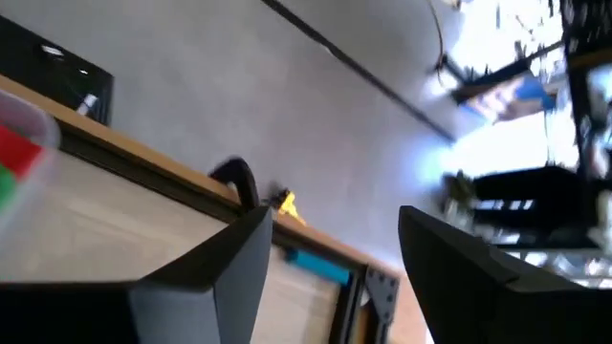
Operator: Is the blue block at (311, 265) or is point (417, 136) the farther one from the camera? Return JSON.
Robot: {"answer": "point (417, 136)"}
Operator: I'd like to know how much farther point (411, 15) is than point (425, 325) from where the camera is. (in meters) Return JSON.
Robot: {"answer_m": 1.88}
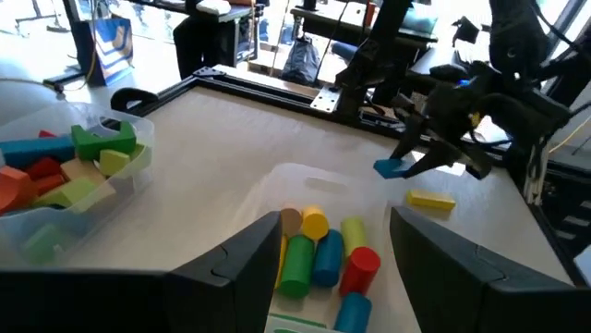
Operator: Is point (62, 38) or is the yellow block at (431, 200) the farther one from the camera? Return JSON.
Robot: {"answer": "point (62, 38)"}
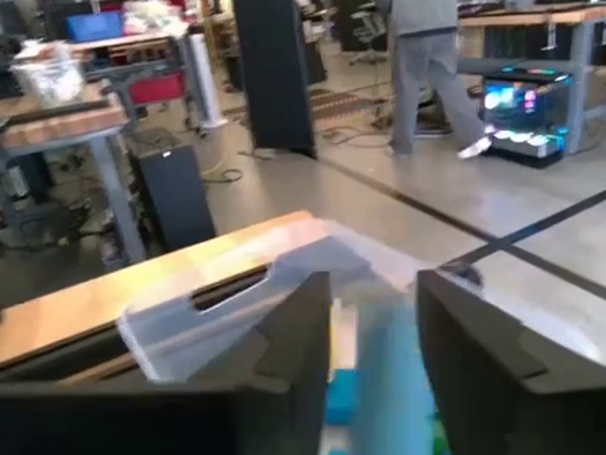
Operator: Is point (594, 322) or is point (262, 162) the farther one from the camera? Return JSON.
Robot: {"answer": "point (262, 162)"}
